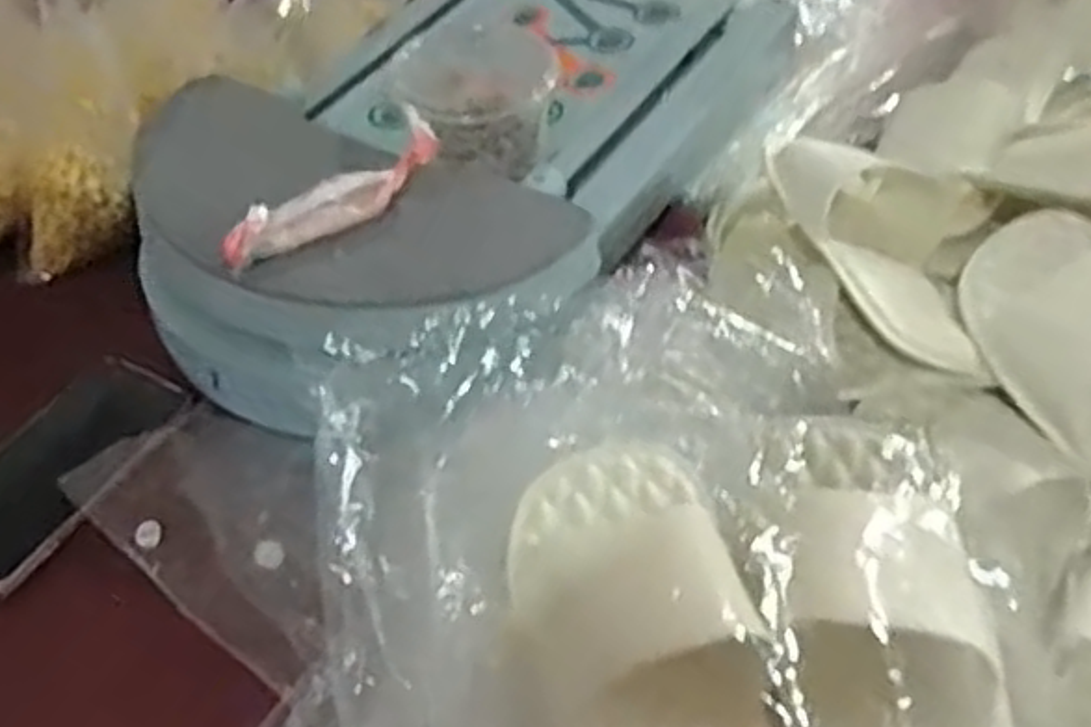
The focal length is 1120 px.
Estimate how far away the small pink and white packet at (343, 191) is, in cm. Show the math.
Edges: (224, 265), (437, 135)
Real size ≈ 14.8 cm
Size in the image = sqrt((437 - 224)^2 + (265 - 135)^2) = 250 px
Distance from the camera = focal length * real size / size in the image = 1120 * 14.8 / 250 = 66.3 cm
